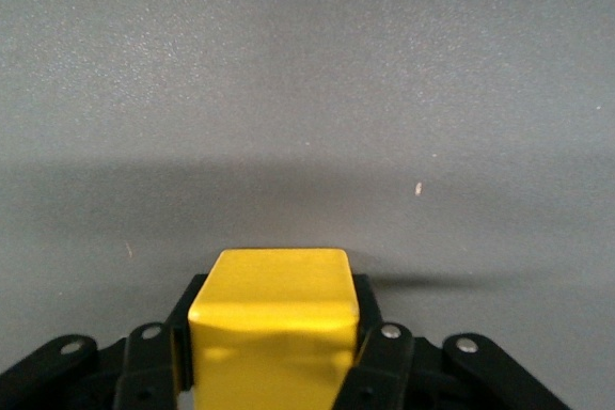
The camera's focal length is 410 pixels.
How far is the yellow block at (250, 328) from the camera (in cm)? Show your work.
True span: about 4.9 cm
Opposite edges: (189, 328), (358, 328)
Apparent span = 358 - 189 = 169 px
Depth = focal length * true span / apparent span = 410 * 4.9 / 169 = 11.9 cm
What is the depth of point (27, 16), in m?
0.16
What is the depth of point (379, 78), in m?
0.16
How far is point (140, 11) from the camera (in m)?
0.16
